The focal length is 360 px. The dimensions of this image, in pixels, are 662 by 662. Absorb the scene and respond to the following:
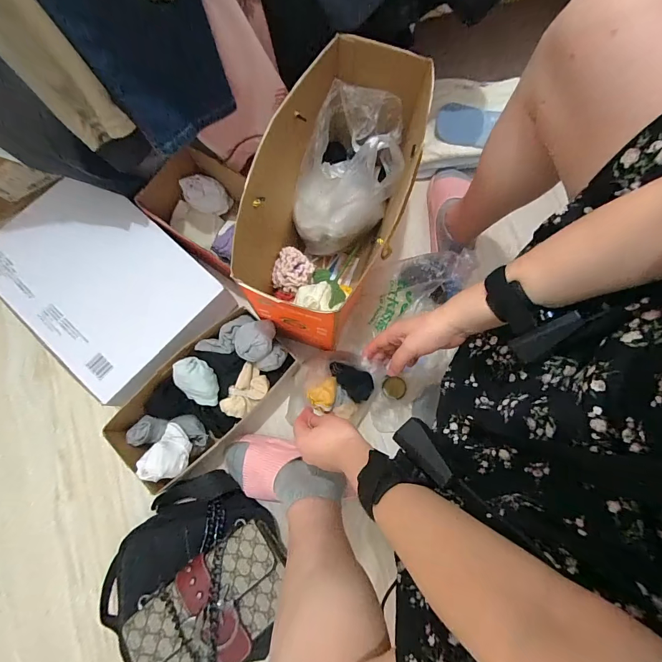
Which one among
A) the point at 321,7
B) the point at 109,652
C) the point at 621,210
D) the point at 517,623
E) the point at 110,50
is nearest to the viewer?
the point at 517,623

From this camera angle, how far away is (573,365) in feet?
1.233

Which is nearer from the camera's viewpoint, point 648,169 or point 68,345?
point 648,169

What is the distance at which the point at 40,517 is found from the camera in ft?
2.020

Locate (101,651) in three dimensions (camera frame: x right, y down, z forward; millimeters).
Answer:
(-354, 493, 553)

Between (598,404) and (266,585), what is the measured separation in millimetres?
472

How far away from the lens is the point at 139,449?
1.876ft

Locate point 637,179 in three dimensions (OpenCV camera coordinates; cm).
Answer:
(26.0, -12.9, 30.5)

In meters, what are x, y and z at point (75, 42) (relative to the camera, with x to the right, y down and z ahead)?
(-0.284, -0.321, 0.400)

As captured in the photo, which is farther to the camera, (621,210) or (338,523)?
(338,523)

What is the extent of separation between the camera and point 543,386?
0.390 m

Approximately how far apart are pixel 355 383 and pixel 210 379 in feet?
0.730

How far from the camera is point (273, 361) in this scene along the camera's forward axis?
1.831ft

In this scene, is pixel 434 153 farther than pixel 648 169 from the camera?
Yes

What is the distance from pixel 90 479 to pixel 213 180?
574 millimetres

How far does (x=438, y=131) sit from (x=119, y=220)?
0.658 meters

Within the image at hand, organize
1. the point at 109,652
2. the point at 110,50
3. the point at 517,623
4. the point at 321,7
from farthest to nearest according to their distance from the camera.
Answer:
the point at 109,652 → the point at 321,7 → the point at 110,50 → the point at 517,623

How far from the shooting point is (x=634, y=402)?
276mm

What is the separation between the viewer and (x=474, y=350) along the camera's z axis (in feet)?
1.558

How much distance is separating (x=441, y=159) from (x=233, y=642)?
0.848 metres

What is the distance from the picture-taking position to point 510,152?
42.6 centimetres

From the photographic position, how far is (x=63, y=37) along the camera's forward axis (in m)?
0.393

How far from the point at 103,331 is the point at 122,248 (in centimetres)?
15.0
